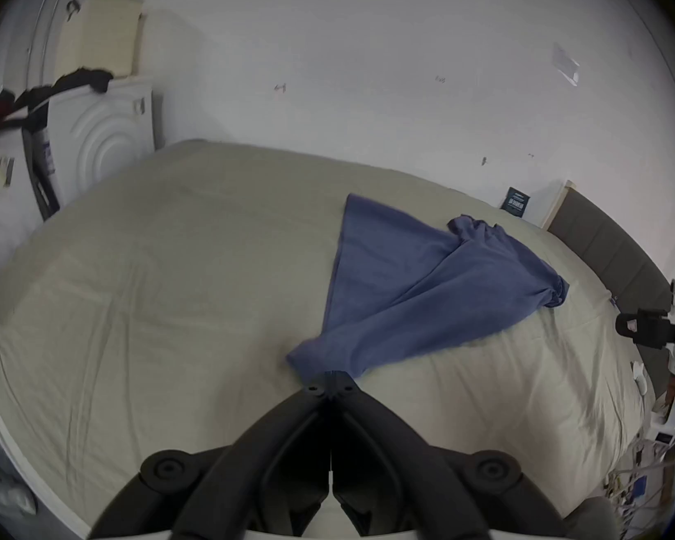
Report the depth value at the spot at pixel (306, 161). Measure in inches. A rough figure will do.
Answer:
Around 27 in
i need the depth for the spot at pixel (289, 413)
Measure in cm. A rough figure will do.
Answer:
Around 7 cm
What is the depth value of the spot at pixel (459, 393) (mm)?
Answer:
Around 219 mm
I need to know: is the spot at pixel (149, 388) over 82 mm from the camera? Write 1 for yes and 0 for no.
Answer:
1
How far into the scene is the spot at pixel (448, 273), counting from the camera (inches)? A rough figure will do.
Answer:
Around 14 in
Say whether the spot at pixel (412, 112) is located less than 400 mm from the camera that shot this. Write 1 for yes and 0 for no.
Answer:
0
